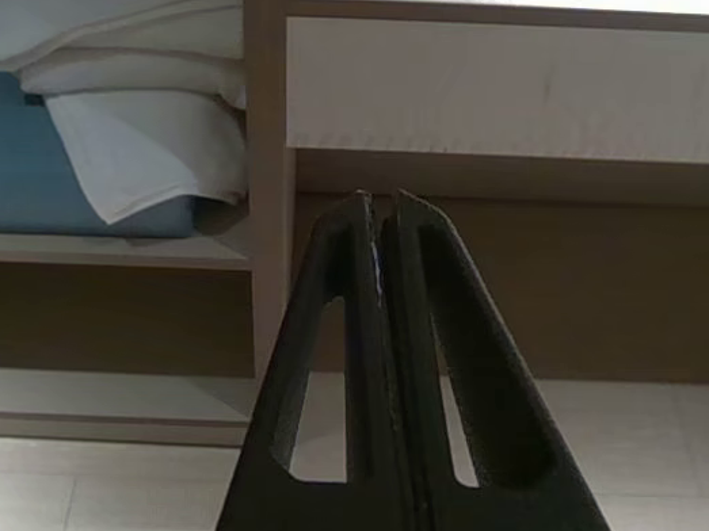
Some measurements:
measured depth of the surface at column 479, row 58 (m) = 0.8
the surface at column 321, row 176 distance from viewpoint (m) = 1.6
the surface at column 96, row 495 camera depth (m) = 1.2
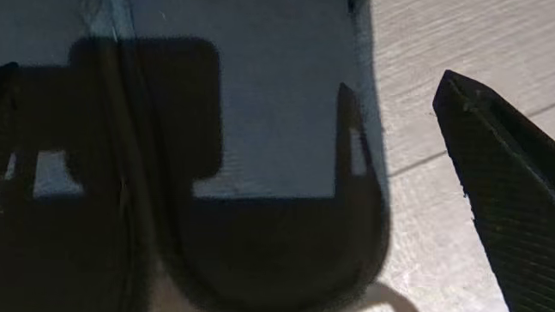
measured depth of the surface at column 521, row 32 (m) = 0.2
the surface at column 358, row 142 distance from viewpoint (m) = 0.2
the surface at column 316, row 196 camera depth (m) = 0.2
